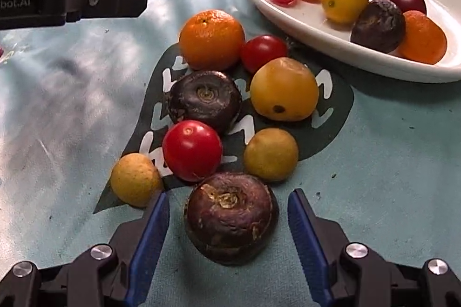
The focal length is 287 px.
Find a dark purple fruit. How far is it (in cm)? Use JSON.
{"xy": [231, 224], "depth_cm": 11.0}
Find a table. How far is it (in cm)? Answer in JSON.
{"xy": [443, 193], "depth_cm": 12.5}
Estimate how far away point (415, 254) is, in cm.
10.8
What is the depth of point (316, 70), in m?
0.185
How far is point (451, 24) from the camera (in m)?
0.215
